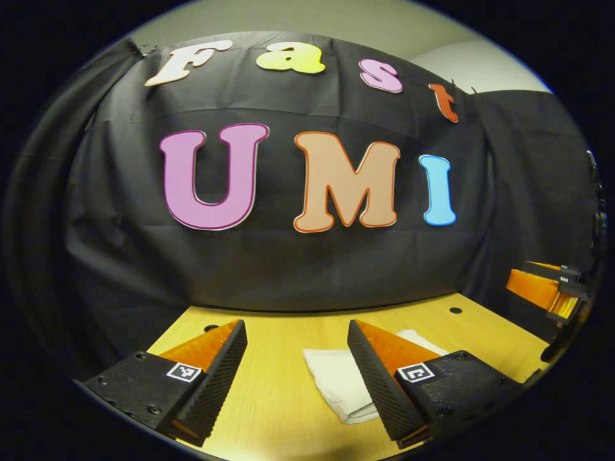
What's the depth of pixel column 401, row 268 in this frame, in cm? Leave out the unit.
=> 61.9
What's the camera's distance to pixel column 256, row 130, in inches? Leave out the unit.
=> 18.7
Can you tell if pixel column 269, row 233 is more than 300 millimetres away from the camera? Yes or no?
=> yes
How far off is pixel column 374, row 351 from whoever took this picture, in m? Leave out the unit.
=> 0.095
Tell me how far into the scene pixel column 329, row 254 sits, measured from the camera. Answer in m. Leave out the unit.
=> 0.571
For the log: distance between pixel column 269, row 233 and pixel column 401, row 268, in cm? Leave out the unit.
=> 44.1
